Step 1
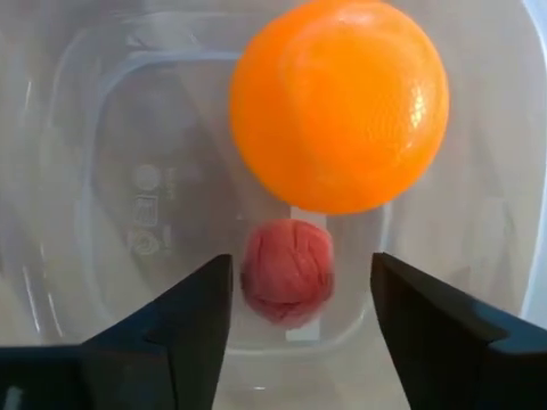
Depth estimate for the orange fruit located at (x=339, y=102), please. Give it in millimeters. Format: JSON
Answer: {"estimate_mm": 78}
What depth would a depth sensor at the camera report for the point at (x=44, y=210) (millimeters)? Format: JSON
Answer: {"estimate_mm": 124}
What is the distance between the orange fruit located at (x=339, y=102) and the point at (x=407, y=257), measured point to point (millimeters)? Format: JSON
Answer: {"estimate_mm": 79}
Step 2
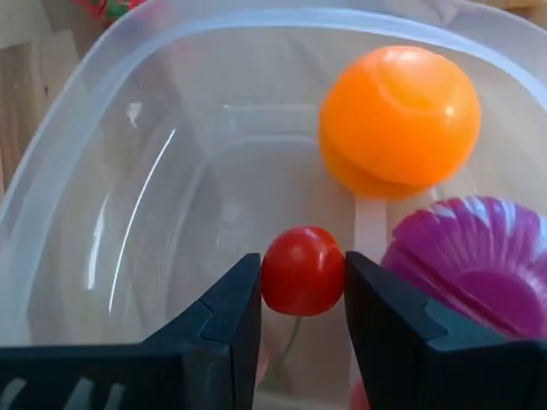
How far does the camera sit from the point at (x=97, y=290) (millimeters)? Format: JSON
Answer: {"estimate_mm": 143}
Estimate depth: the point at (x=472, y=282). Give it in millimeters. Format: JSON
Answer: {"estimate_mm": 97}
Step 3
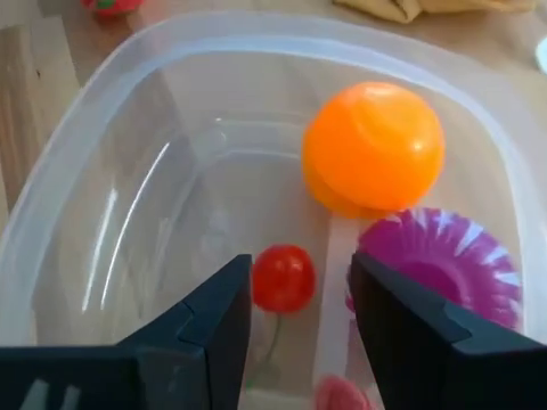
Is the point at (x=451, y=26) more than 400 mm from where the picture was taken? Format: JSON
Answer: {"estimate": false}
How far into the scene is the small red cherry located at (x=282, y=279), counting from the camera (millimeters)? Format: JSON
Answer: {"estimate_mm": 130}
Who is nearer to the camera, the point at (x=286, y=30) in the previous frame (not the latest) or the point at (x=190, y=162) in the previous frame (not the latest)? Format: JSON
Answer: {"estimate": "point at (x=190, y=162) in the previous frame (not the latest)"}
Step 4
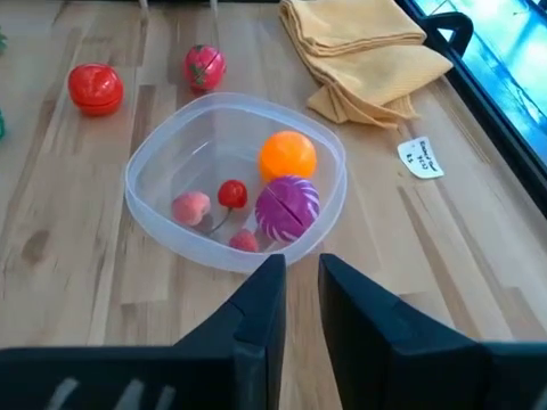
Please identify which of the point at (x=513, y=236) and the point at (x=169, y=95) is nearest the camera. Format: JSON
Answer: {"estimate": "point at (x=513, y=236)"}
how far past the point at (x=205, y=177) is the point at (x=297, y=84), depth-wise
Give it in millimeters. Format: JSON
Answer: {"estimate_mm": 111}
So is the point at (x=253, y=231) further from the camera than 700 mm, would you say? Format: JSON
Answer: {"estimate": false}
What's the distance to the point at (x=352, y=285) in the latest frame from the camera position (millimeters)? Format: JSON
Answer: {"estimate_mm": 83}
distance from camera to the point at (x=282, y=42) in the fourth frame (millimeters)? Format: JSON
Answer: {"estimate_mm": 544}
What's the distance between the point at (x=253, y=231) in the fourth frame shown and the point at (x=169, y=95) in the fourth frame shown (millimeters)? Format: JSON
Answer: {"estimate_mm": 222}
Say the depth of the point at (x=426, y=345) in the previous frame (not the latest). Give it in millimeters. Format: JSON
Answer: {"estimate_mm": 64}
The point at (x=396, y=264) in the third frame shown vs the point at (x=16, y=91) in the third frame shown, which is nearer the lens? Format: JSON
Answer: {"estimate": "point at (x=396, y=264) in the third frame shown"}
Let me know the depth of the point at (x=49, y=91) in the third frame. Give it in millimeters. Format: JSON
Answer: {"estimate_mm": 197}
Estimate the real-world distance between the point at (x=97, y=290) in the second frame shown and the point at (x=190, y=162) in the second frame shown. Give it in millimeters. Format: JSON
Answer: {"estimate_mm": 67}
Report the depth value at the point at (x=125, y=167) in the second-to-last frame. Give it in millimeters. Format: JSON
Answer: {"estimate_mm": 179}
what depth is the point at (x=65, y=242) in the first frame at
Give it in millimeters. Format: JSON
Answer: {"estimate_mm": 127}
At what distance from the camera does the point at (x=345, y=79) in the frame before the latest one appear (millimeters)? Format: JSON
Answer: {"estimate_mm": 204}
